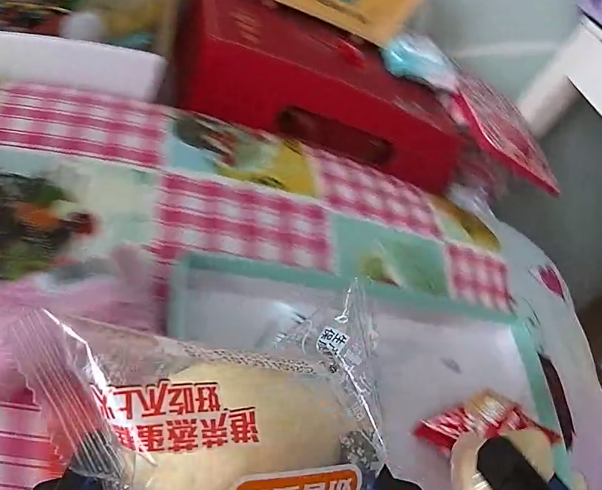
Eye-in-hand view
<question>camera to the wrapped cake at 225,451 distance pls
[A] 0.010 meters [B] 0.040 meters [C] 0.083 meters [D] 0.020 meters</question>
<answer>C</answer>
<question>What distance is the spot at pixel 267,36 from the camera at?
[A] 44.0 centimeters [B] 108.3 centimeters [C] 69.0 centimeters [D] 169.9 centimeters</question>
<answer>A</answer>
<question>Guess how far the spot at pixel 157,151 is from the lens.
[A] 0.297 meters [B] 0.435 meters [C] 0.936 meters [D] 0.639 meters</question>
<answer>A</answer>
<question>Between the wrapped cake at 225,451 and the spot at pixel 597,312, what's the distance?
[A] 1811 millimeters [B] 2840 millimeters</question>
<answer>A</answer>
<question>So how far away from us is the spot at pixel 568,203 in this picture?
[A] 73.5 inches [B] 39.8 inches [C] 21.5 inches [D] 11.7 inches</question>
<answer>B</answer>
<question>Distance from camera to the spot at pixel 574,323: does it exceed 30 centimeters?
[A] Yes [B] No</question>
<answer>A</answer>
